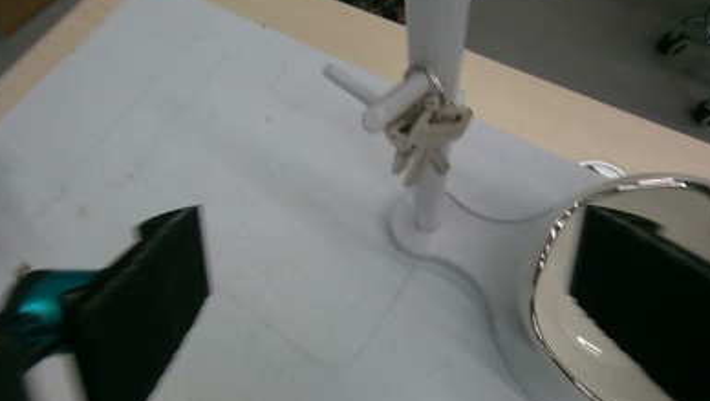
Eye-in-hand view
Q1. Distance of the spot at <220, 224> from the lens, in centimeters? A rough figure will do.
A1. 35 centimeters

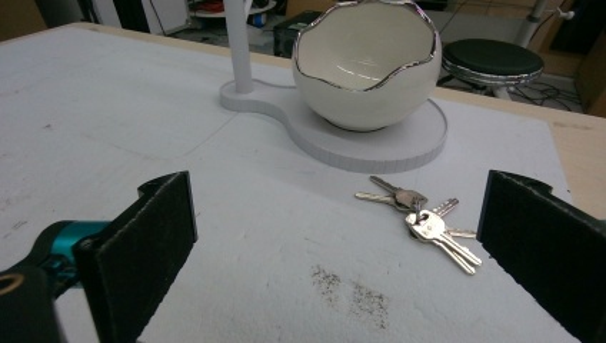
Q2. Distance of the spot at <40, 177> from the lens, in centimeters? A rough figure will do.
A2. 26 centimeters

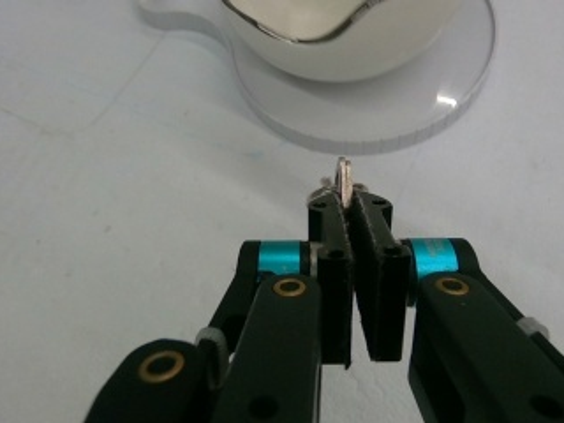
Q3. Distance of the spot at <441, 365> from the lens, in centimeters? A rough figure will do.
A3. 6 centimeters

